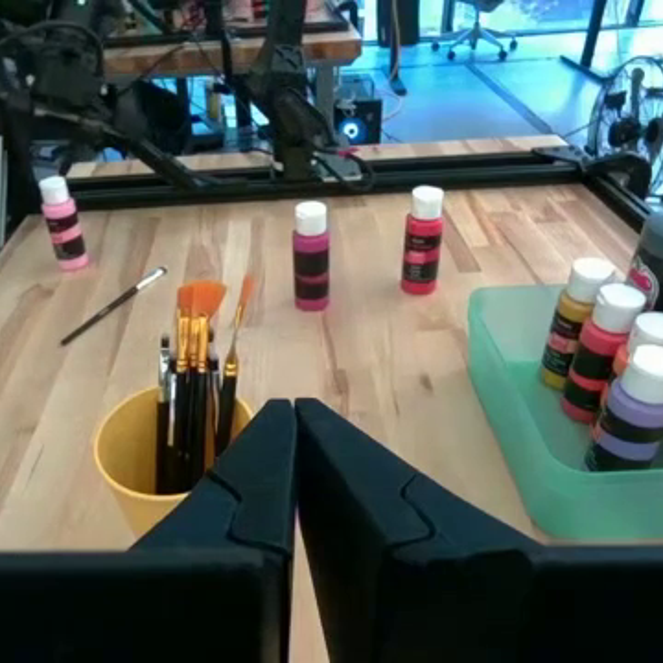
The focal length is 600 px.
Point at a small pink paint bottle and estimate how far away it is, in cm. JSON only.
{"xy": [59, 212], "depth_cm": 62.1}
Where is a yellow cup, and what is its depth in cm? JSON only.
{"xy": [126, 435], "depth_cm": 32.2}
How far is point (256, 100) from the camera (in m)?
0.712
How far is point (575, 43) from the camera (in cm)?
438.1
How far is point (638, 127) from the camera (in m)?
2.233
